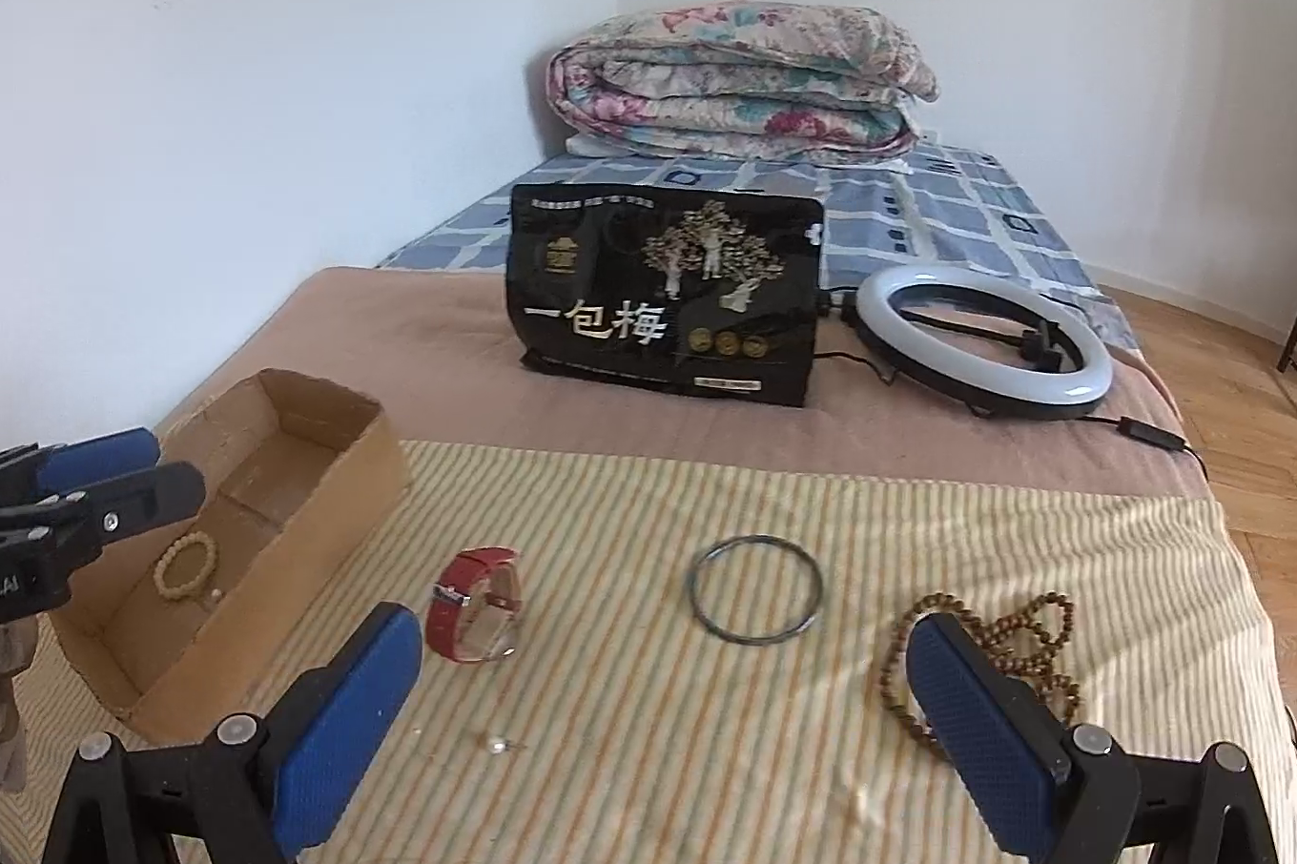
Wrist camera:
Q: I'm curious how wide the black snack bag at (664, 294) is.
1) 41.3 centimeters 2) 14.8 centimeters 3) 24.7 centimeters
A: 2
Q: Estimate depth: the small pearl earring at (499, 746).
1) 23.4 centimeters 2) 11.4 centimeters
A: 1
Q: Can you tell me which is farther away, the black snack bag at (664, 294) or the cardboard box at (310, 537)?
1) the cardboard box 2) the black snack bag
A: 2
